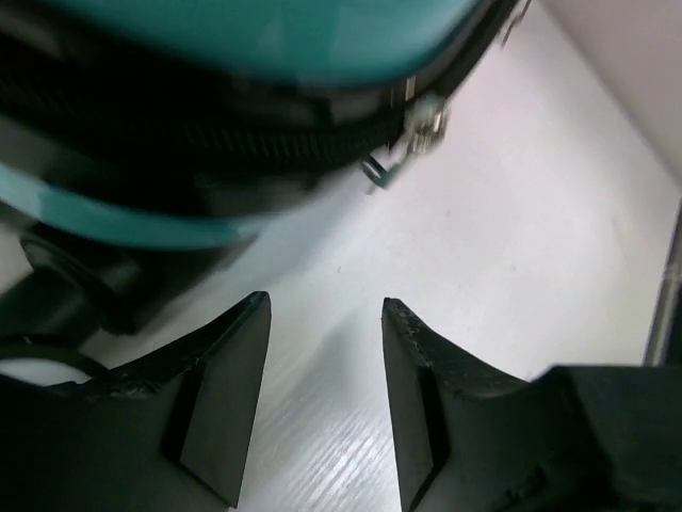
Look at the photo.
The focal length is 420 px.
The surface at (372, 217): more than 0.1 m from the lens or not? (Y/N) Y.
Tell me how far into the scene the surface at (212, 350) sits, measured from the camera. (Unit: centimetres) 9 cm.
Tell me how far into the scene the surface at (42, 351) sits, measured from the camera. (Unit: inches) 4 in.
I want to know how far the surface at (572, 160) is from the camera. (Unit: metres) 0.40 m.
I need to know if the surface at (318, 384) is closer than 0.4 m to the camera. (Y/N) Y.
